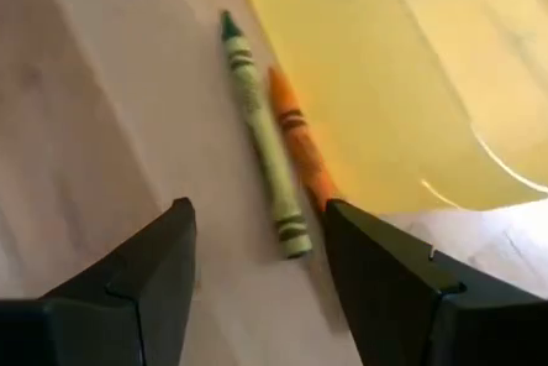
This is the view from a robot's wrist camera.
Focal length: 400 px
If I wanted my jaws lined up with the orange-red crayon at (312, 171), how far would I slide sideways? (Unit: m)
right 0.019 m

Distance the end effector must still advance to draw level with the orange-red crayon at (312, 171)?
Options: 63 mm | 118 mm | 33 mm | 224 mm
33 mm

